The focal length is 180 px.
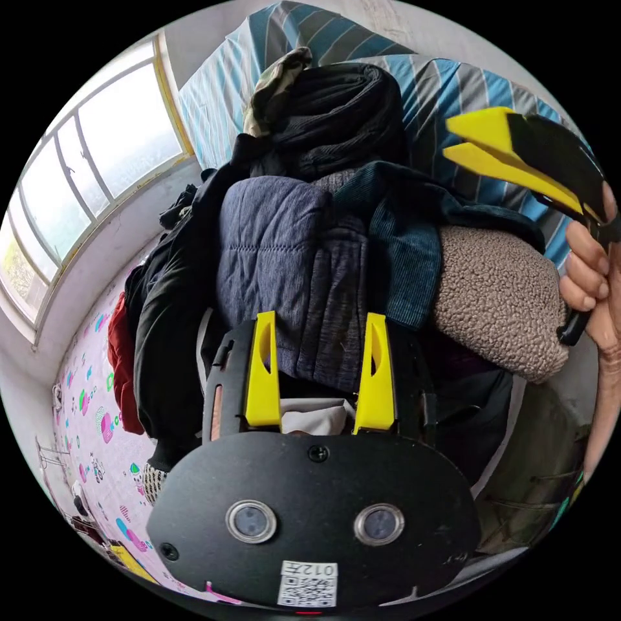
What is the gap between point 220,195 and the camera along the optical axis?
0.234 meters

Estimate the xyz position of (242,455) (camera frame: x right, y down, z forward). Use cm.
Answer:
(-2.3, 4.4, 4.5)

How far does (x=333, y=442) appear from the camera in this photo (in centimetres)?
5.0

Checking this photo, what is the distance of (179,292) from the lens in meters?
0.193

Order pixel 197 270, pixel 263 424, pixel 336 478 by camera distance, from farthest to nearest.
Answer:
pixel 197 270 → pixel 263 424 → pixel 336 478

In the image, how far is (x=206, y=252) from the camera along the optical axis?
0.230 meters

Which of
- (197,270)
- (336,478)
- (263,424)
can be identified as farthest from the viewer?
(197,270)

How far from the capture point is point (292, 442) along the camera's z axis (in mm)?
49

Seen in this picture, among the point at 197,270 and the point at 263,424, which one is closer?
the point at 263,424

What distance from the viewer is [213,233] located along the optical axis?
0.236 m

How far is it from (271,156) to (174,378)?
1.075 ft

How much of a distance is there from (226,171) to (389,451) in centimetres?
38.8

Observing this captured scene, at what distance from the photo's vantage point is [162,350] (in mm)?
170

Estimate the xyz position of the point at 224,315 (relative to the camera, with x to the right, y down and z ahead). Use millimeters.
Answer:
(-116, 1, 216)

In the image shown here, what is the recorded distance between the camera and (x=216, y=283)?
229 millimetres

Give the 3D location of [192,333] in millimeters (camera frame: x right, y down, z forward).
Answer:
(-157, 23, 201)

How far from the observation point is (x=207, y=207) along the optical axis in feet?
0.745

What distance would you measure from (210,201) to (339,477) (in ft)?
1.127

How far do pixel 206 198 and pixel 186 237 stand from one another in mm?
74

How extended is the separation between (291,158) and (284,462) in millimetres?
300

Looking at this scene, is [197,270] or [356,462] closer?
[356,462]

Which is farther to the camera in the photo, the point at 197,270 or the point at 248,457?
the point at 197,270

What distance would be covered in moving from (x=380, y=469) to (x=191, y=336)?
0.238 metres
